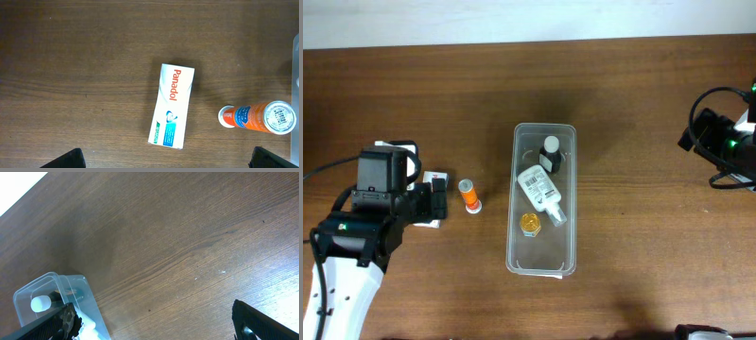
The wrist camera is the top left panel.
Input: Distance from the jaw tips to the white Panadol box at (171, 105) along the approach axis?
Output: 15.1 centimeters
